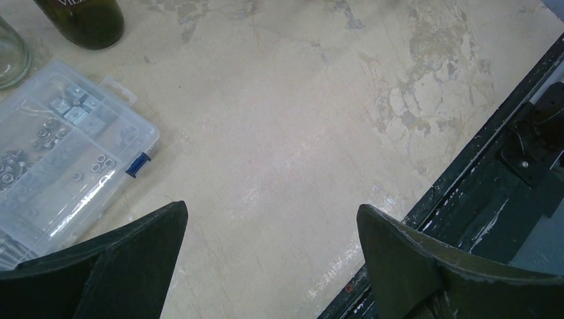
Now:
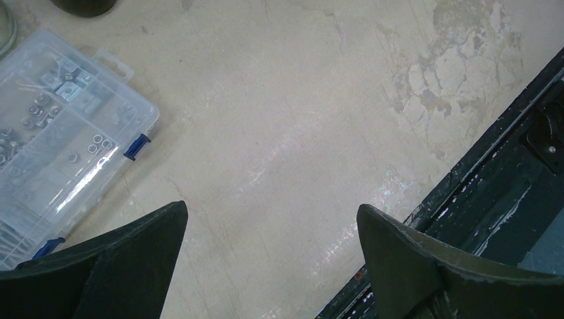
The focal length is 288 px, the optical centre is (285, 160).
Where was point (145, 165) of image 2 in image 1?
[145, 183]
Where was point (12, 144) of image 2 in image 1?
[21, 164]
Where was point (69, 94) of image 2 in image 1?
[76, 118]
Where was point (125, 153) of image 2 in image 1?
[127, 171]
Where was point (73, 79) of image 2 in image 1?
[80, 104]
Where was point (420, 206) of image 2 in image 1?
[406, 219]
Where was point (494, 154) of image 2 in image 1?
[472, 169]
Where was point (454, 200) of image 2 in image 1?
[437, 213]
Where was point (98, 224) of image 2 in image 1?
hidden
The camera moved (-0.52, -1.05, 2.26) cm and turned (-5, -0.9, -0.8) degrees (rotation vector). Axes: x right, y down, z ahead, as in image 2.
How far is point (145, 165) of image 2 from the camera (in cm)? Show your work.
Same point in image 1: (145, 183)
Lens distortion: small
Without the rotation = (145, 183) rotated by (5, 0.9, 0.8) degrees = (151, 156)
Disparity in y = 156 - 165 = -9 px, too small to triangulate
Estimated depth: about 30.5 cm
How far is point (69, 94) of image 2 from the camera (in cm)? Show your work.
Same point in image 1: (76, 118)
Lens distortion: small
Without the rotation = (76, 118) rotated by (5, 0.9, 0.8) degrees = (80, 90)
Disparity in x = 80 - 69 = 11 px
Pixels from centre = 80 - 285 = -205 px
Depth = (focal length * move right - pixels from centre * move ahead) / disparity = (288 * (-0.52) - (-205) * 2.26) / 11 = (-149.76 - (-463.3)) / 11 = 313.54 / 11 = 28.5 cm
